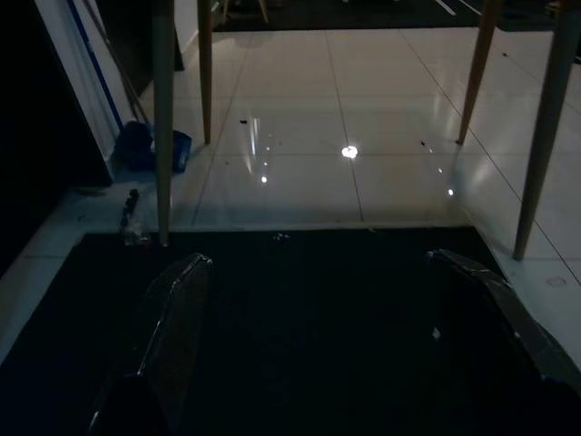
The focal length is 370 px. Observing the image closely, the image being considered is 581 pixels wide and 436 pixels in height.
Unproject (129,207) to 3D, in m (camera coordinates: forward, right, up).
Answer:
(1.250, -0.550, 0.035)

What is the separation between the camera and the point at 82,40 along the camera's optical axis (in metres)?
1.190

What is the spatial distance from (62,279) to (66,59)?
0.653 metres

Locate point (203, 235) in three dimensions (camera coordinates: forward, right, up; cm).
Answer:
(116.4, -27.9, -5.6)

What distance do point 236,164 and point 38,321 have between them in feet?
2.637

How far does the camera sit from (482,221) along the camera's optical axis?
1.169m

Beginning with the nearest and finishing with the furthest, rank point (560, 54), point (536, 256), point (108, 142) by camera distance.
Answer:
point (560, 54), point (536, 256), point (108, 142)

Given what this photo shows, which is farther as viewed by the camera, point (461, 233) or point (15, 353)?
point (461, 233)

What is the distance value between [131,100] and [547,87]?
1412 millimetres

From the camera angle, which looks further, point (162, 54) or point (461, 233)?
point (461, 233)

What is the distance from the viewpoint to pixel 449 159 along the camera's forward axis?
4.688ft

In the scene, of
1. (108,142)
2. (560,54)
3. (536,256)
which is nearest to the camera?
(560,54)

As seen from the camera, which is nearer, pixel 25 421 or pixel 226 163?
pixel 25 421

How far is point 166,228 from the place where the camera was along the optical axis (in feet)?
3.601

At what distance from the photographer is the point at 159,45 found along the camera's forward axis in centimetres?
81.2

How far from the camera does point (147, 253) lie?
1.116 meters

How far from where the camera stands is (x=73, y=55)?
1.146m

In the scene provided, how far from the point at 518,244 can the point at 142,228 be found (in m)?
1.120

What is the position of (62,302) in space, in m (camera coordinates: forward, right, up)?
(1.000, -0.622, -0.226)

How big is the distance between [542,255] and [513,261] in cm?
9.2

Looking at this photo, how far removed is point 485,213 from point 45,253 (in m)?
1.376

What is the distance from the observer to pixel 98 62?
1.268m

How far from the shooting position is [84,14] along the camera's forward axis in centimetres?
118.2
